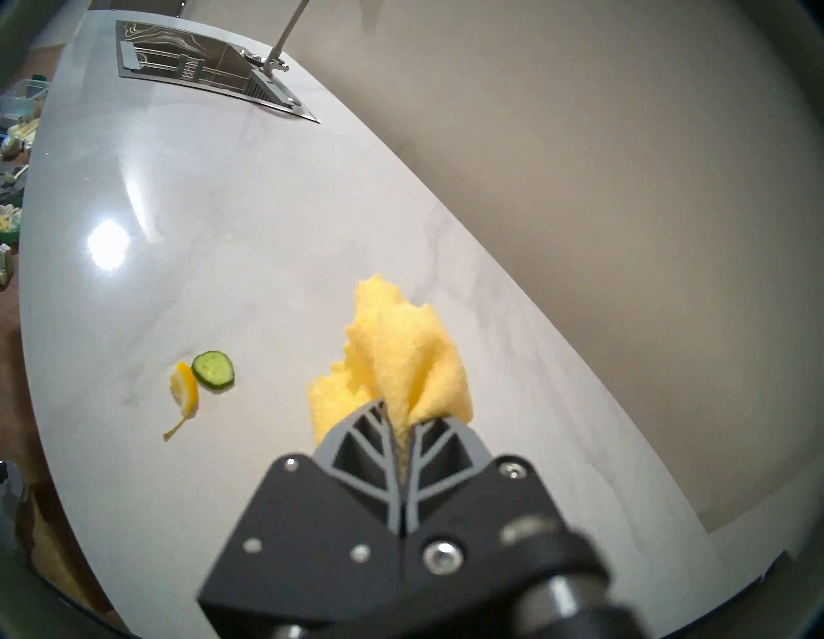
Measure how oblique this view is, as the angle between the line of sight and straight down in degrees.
57°

